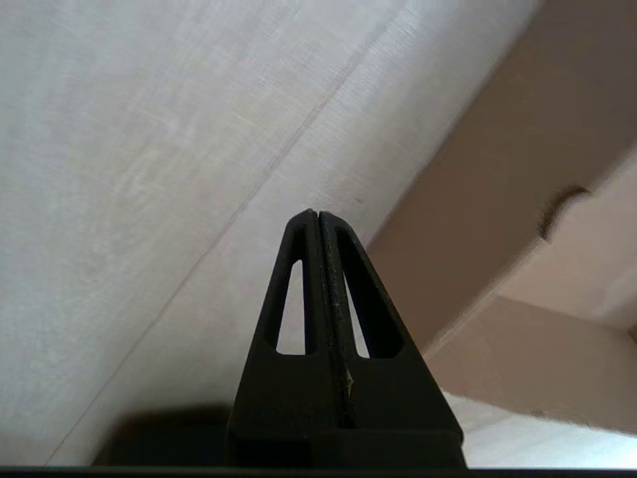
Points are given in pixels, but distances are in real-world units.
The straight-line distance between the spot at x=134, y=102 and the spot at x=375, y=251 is 21 cm.
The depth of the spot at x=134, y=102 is 27 cm.
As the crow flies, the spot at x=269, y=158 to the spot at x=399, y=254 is 12 cm.
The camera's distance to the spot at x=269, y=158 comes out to 31 cm.
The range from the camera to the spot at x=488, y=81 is 29 cm.
